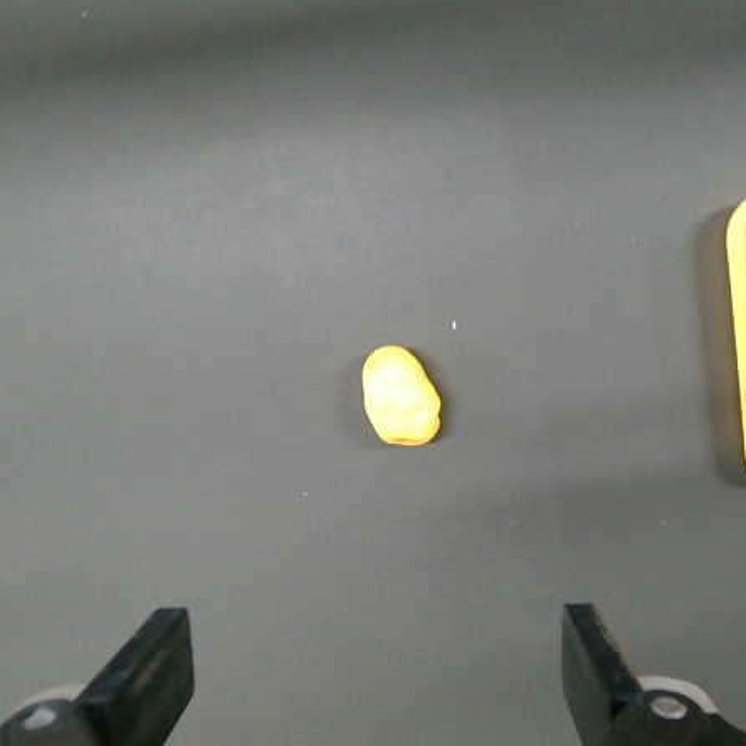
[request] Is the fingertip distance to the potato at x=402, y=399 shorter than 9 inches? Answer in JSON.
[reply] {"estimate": false}
